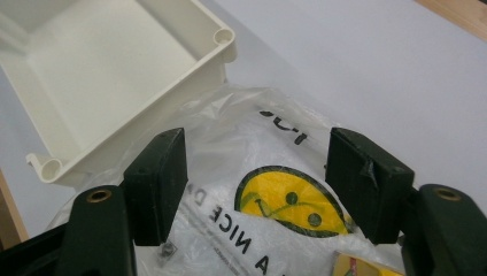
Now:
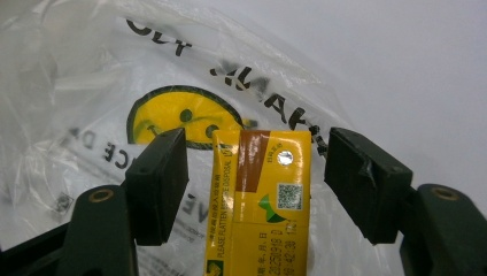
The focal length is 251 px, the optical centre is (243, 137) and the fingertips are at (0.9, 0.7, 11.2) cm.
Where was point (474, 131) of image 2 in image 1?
out of view
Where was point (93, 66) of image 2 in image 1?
[218, 132]
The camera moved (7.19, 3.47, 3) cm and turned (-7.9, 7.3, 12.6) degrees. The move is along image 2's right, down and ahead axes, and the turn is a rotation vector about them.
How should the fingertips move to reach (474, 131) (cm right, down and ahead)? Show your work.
Same point in image 1: out of view, so can't triangulate
Depth by eye ≈ 19.8 cm
Right of the camera ≈ 18.5 cm
Down from the camera ≈ -0.5 cm
From the fingertips = (right, down, depth) − fingertips = (18.5, -0.5, 19.8) − (0.9, 0.7, 11.2) = (17.6, -1.2, 8.6) cm
Between the fingers? no
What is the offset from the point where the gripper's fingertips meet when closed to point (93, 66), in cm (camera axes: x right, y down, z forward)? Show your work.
Same point in image 1: (218, 132)
Lens distortion: small
Corrected for the turn = (218, 132) rotated by (7.9, -7.3, -12.6) degrees = (180, 106)
Disparity in x = 180 − 93 = 87 px
Pixels from centre = 180 − 243 = -63 px
Depth = (focal length × move right − pixels from centre × move ahead) ÷ disparity = (251 × 7.19 − (-63) × 3) ÷ 87 = (1804.69 − (-189)) ÷ 87 = 1993.69 ÷ 87 = 22.9 cm
Right of the camera ≈ -13.8 cm
Down from the camera ≈ -6.6 cm
From the fingertips = (right, down, depth) − fingertips = (-13.8, -6.6, 22.9) − (0.9, 0.7, 11.2) = (-14.7, -7.3, 11.7) cm
Between the fingers? no
